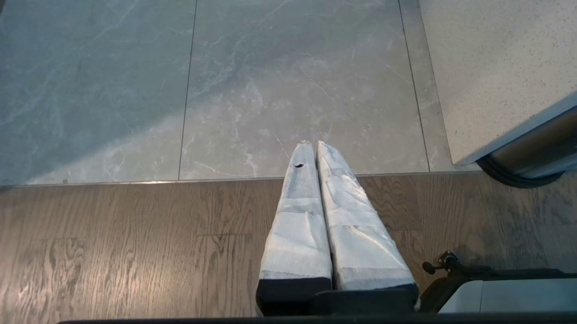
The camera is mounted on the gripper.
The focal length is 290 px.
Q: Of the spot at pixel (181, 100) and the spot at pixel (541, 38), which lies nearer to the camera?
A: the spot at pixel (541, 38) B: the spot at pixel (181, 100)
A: A: the spot at pixel (541, 38)
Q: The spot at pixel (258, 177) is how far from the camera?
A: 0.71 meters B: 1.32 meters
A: A: 0.71 meters
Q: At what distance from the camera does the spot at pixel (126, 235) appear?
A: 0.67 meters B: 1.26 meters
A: A: 0.67 meters
